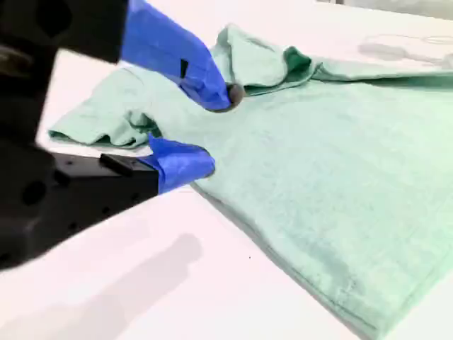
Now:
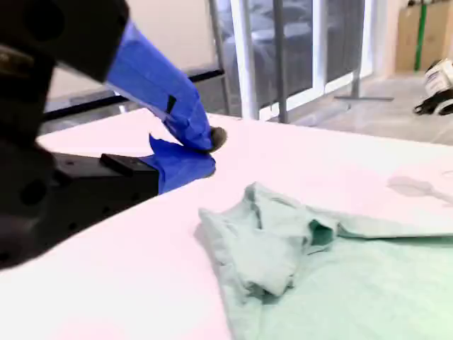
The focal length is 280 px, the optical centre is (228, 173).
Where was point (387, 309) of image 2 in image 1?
[361, 133]
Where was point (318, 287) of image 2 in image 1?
[286, 115]
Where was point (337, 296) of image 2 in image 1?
[307, 122]
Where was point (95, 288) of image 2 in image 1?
out of view
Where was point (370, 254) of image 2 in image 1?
[348, 93]
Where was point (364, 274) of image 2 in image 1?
[340, 107]
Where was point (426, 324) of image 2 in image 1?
[400, 144]
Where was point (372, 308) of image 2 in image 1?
[345, 131]
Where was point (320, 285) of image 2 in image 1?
[288, 113]
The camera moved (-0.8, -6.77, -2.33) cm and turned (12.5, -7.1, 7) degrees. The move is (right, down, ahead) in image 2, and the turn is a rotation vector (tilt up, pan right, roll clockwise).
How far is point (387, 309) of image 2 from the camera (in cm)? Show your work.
Same point in image 1: (361, 133)
Lens distortion: small
With the camera's turn undone = (361, 133) rotated by (-12.5, 7.1, -7) degrees = (402, 175)
Disparity in y = 175 − 309 = -134 px
Pixels from centre = 175 − 173 = 2 px
Depth = (focal length × move down − pixels from centre × move ahead) / disparity = (280 × (-6.77) − 2 × (-2.33)) / (-134) = (-1895.6 − (-4.66)) / (-134) = -1890.94 / (-134) = 14.1 cm
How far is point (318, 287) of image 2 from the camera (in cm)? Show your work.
Same point in image 1: (286, 115)
Lens distortion: small
With the camera's turn undone = (286, 115) rotated by (-12.5, 7.1, -7) degrees = (318, 167)
Disparity in y = 167 − 287 = -120 px
Pixels from centre = 167 − 173 = -6 px
Depth = (focal length × move down − pixels from centre × move ahead) / disparity = (280 × (-6.77) − (-6) × (-2.33)) / (-120) = (-1895.6 − 13.98) / (-120) = -1909.58 / (-120) = 15.9 cm
